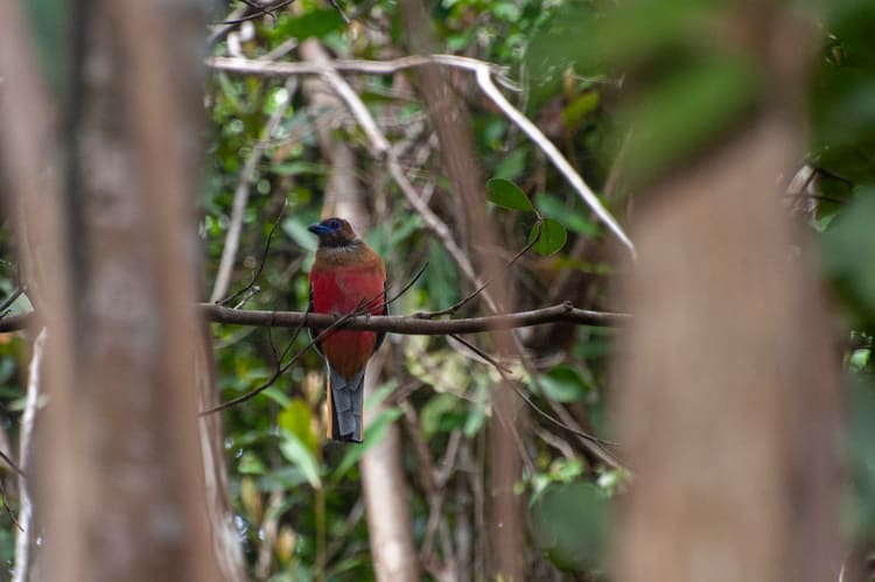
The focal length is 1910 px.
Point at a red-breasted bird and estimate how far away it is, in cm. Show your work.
Pixel: (345, 295)
Endpoints: (341, 218), (348, 440)
Apparent size = sqrt((348 - 341)**2 + (440 - 218)**2) = 222 px
True size ~ 31.2 cm
Depth = focal length * true size / apparent size = 1910 * 31.2 / 222 = 268.4 cm
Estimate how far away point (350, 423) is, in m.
2.68
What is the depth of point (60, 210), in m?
1.17
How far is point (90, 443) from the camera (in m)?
1.16
